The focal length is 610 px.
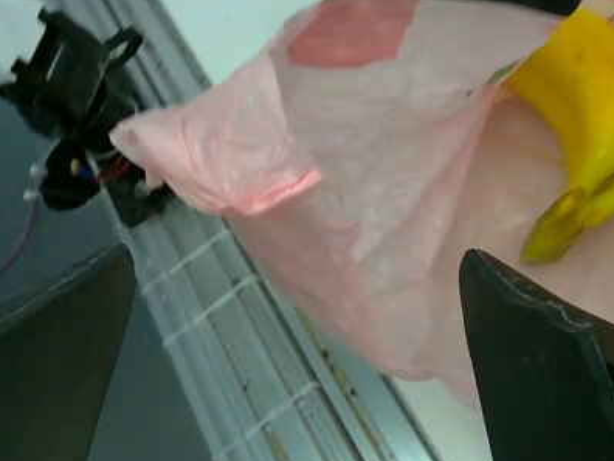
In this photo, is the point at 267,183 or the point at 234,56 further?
the point at 234,56

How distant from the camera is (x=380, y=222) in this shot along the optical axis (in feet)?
1.03

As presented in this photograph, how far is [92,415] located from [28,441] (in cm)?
2.8

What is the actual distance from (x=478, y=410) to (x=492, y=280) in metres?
0.28

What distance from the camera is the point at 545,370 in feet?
0.32

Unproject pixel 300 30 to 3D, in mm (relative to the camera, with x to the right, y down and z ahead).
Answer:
(-3, -75, 223)

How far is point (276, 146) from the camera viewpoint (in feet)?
0.55

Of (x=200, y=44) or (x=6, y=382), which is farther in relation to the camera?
(x=200, y=44)

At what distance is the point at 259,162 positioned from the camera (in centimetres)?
16.6

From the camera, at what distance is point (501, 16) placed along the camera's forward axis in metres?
0.25

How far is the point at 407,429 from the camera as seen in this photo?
1.316ft

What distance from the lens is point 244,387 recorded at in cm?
45.6

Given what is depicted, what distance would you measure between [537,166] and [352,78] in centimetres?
21.6

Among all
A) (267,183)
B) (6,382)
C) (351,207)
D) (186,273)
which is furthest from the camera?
(186,273)

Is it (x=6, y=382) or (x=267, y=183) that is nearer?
(x=6, y=382)

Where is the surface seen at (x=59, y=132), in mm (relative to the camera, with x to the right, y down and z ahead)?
(-209, -83, 512)

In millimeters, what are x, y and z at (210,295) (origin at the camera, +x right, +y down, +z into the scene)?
(-78, 51, 494)

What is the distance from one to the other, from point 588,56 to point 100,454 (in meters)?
0.46

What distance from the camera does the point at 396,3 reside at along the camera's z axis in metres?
0.24

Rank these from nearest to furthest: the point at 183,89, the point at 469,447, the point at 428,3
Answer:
the point at 428,3 < the point at 469,447 < the point at 183,89

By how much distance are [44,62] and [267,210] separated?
0.37m

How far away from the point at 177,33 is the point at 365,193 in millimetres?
395

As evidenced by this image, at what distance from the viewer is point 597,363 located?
0.08m
